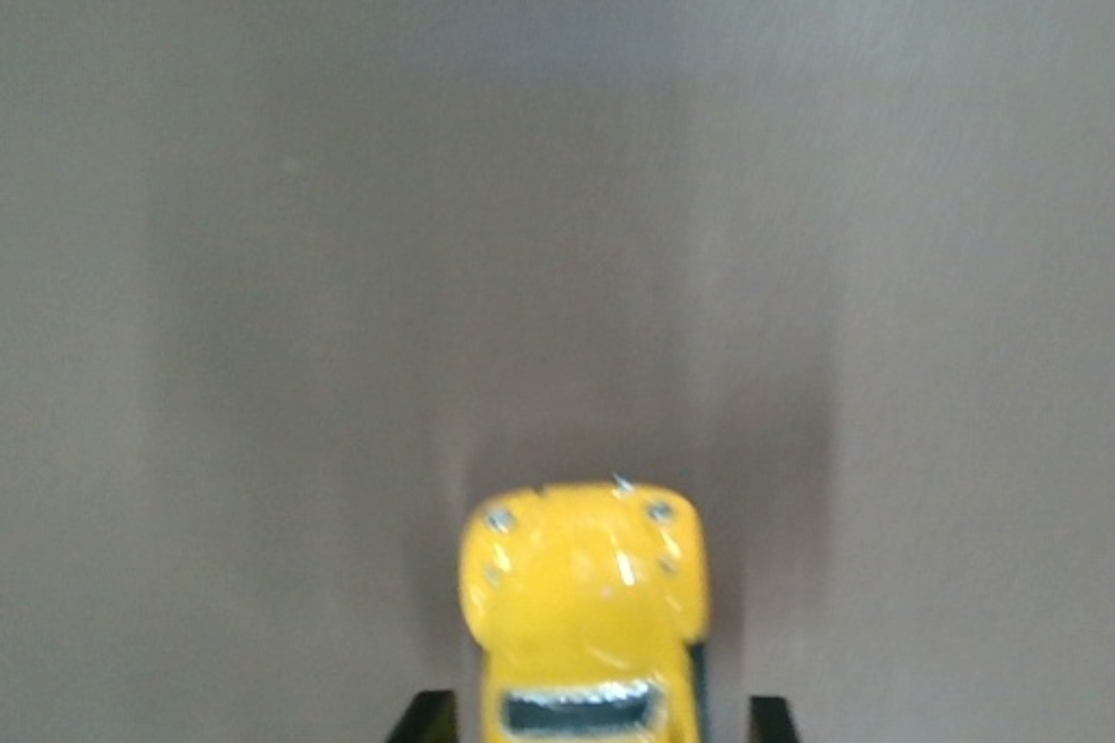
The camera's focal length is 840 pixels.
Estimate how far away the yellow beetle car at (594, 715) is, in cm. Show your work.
Real size ≈ 3.7 cm
Endpoints: (484, 719), (700, 712)
Apparent size = √((700 − 484)² + (719 − 712)²) = 216 px
Distance from the camera = focal length × real size ÷ apparent size = 840 × 3.7 ÷ 216 = 14.4 cm
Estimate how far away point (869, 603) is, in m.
0.175
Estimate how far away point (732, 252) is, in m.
0.171
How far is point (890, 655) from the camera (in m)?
0.176
